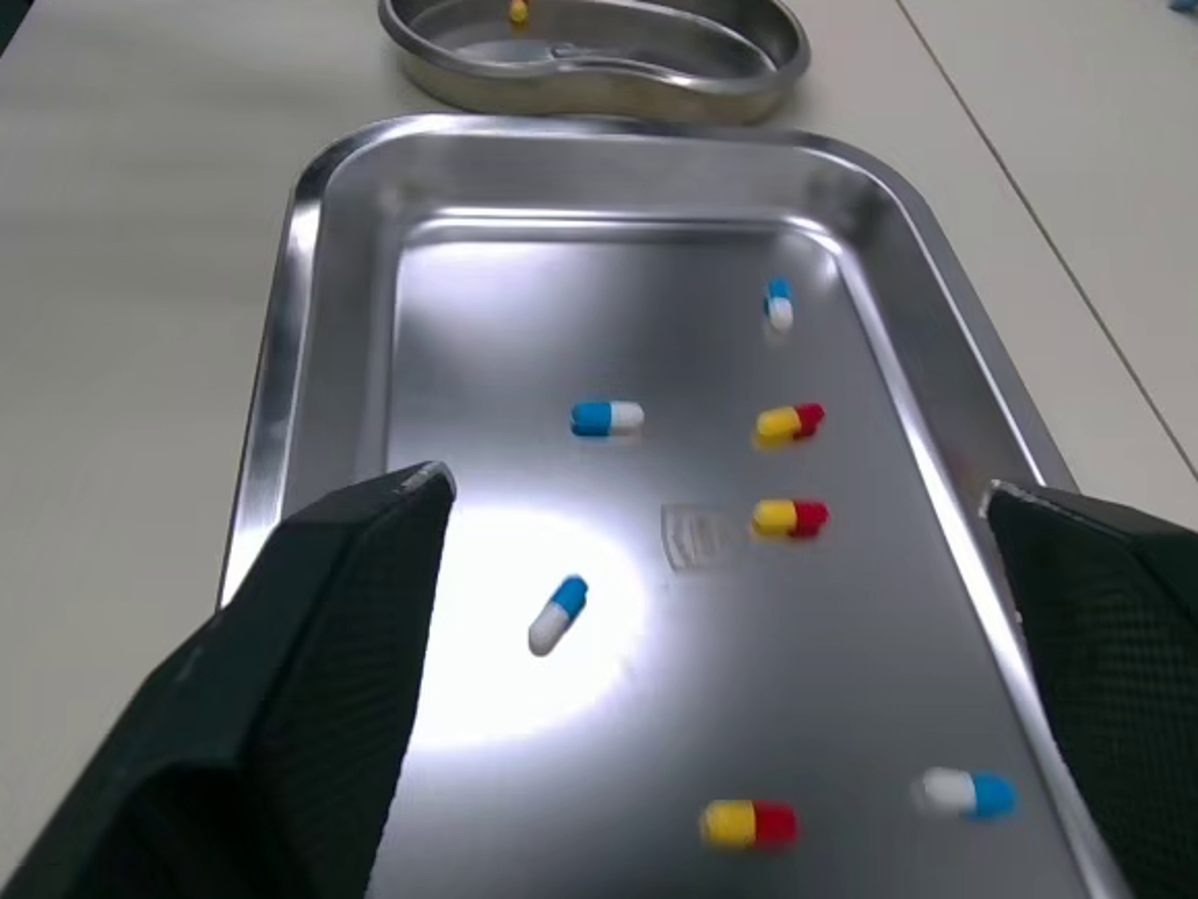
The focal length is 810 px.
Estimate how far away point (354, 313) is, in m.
0.23
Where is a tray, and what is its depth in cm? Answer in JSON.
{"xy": [631, 34], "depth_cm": 35.9}
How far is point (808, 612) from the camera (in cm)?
20.6
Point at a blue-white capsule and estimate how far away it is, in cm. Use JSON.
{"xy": [566, 602], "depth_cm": 19.3}
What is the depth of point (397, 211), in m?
0.26
